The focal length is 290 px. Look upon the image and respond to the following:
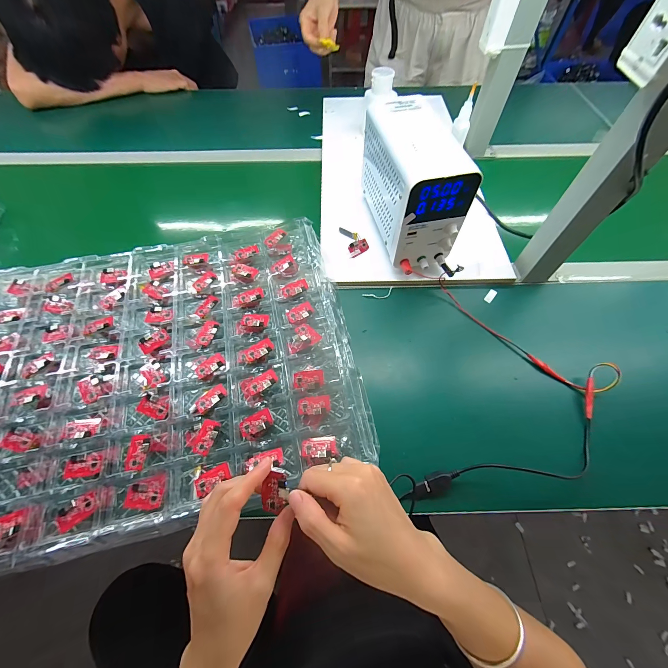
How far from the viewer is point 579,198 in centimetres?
34.3

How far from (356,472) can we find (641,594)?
1.224m

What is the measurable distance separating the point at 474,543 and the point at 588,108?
123.4 cm

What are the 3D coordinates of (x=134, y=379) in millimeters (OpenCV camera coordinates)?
(-250, 57, 364)

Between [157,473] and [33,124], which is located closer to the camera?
[157,473]

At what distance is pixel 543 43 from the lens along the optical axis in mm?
1842

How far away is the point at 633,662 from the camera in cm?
76.0

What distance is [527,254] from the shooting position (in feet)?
1.428

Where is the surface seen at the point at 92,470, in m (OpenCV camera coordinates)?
(-0.253, 0.143, 0.305)

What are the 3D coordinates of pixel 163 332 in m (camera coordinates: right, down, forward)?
(-0.225, -0.002, 0.385)

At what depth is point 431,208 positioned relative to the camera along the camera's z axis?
1.179 feet

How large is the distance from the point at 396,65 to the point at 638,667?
69.94 inches

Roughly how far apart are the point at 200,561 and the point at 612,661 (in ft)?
4.027

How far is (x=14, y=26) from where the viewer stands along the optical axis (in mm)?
611

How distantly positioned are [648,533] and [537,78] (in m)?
2.530

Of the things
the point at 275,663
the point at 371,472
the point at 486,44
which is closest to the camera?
the point at 371,472

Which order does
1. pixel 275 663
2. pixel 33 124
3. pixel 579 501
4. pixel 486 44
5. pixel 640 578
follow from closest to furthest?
pixel 579 501 → pixel 275 663 → pixel 486 44 → pixel 33 124 → pixel 640 578

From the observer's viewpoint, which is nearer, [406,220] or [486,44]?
[406,220]

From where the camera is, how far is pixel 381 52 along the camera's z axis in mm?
872

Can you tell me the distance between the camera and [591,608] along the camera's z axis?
821 mm

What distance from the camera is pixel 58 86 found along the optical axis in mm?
685

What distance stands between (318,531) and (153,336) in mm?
316
